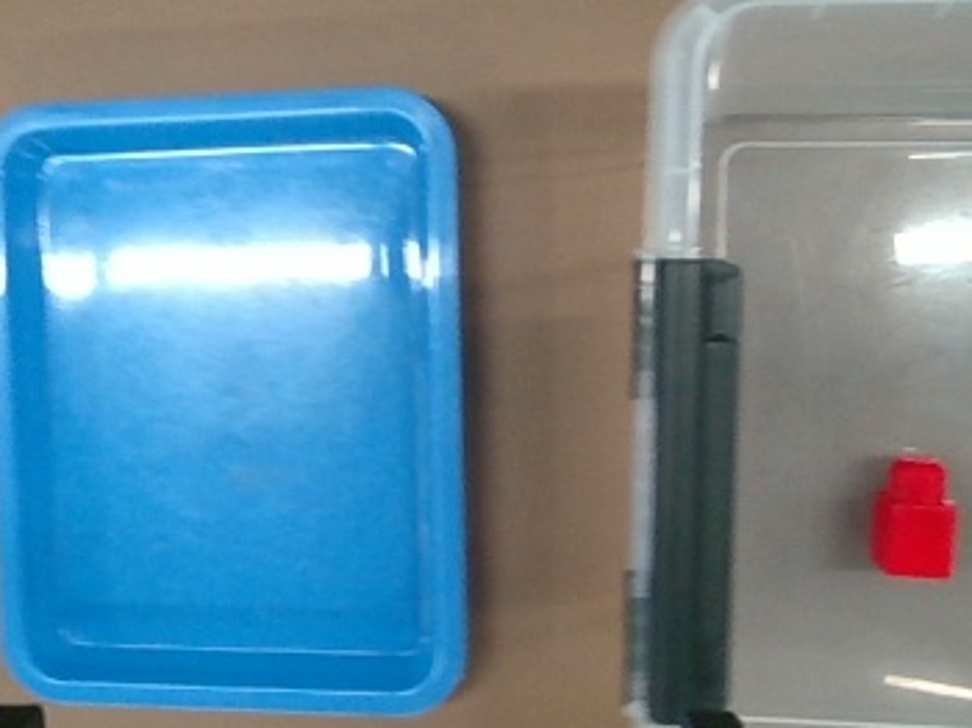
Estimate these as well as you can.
If only a small saucer is free to put one down on, which would fit on it less easily, the red block at (912, 509) or the blue tray at (220, 273)?
a. the blue tray
b. the red block
a
If a report wrongly lists one of the blue tray at (220, 273) or the red block at (912, 509) as the larger, which one does it list?
a. the blue tray
b. the red block
b
